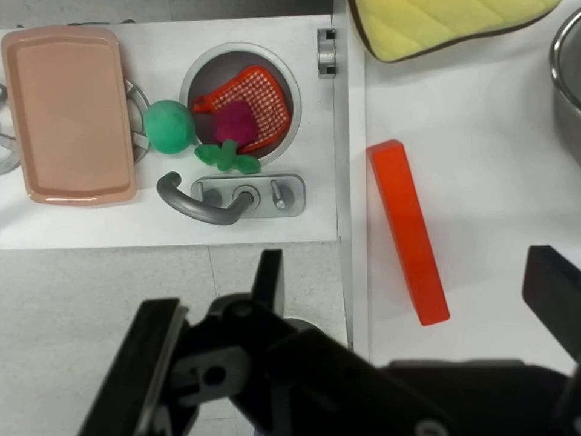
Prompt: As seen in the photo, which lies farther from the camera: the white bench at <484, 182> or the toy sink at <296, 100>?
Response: the toy sink

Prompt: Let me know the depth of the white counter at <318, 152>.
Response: 606 mm

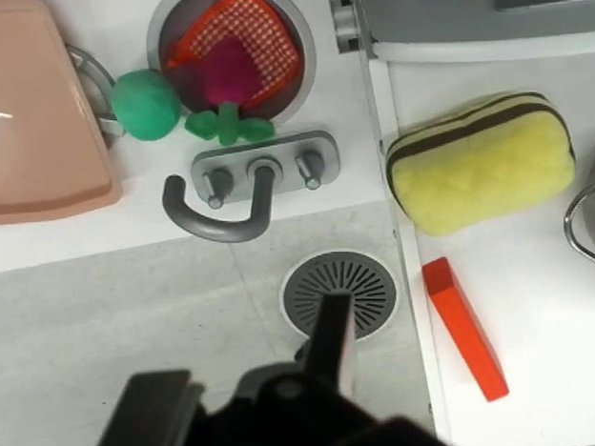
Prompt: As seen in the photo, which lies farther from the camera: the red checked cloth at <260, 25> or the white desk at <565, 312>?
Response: the red checked cloth

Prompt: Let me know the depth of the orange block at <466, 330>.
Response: 375 mm

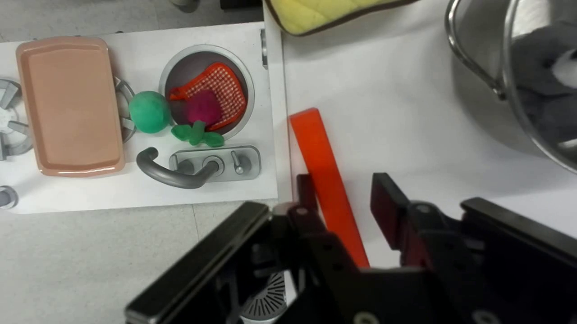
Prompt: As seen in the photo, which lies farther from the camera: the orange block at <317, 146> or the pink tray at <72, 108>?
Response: the pink tray

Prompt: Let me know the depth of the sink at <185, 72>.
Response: 575 mm

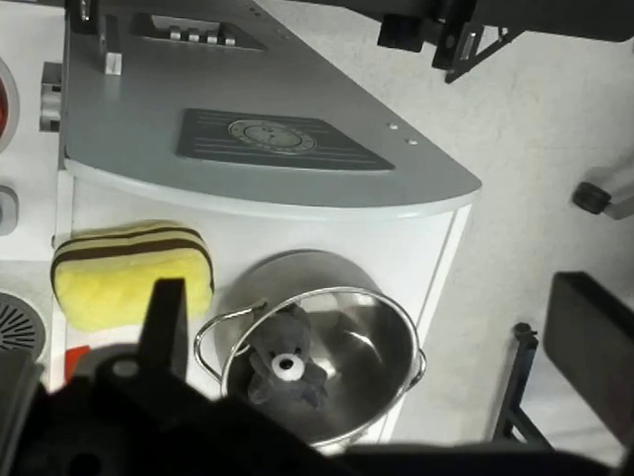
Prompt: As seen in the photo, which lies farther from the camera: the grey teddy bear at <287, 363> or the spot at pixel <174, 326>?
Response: the grey teddy bear at <287, 363>

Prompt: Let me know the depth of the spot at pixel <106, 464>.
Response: 111 mm

